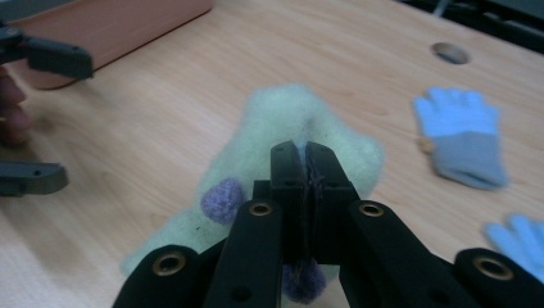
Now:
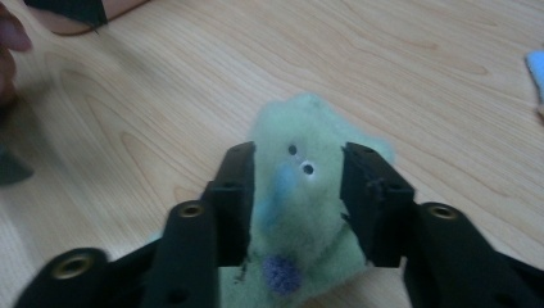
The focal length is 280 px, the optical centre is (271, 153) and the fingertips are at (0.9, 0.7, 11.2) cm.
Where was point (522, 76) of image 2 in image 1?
[409, 115]
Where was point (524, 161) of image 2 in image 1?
[411, 178]
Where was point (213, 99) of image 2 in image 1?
[179, 142]
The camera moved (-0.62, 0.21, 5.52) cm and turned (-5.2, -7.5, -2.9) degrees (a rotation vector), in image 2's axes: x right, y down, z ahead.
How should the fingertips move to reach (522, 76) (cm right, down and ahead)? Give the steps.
Same point in image 1: (409, 115)
Lens distortion: small
Corrected for the turn = (409, 115) rotated by (5.2, 7.5, 2.9) degrees = (463, 93)
Disparity in x = 463 - 522 = -59 px
Pixels from centre = 463 - 271 = 192 px
Depth = (focal length * move right - pixels from centre * move ahead) / disparity = (280 * (-0.62) - 192 * 5.52) / (-59) = (-173.6 - 1059.84) / (-59) = -1233.44 / (-59) = 20.9 cm
Right of the camera ≈ 19.0 cm
Down from the camera ≈ -5.8 cm
From the fingertips = (right, down, depth) - fingertips = (19.0, -5.8, 20.9) - (0.9, 0.7, 11.2) = (18.1, -6.5, 9.7) cm
Between the fingers? no
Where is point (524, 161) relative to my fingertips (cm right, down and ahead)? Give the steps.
Same point in image 1: (411, 178)
Lens distortion: small
Corrected for the turn = (411, 178) rotated by (5.2, 7.5, 2.9) degrees = (458, 162)
Disparity in x = 458 - 524 = -66 px
Pixels from centre = 458 - 271 = 187 px
Depth = (focal length * move right - pixels from centre * move ahead) / disparity = (280 * (-0.62) - 187 * 5.52) / (-66) = (-173.6 - 1032.24) / (-66) = -1205.84 / (-66) = 18.3 cm
Right of the camera ≈ 16.7 cm
Down from the camera ≈ 0.5 cm
From the fingertips = (right, down, depth) - fingertips = (16.7, 0.5, 18.3) - (0.9, 0.7, 11.2) = (15.8, -0.2, 7.1) cm
Between the fingers? no
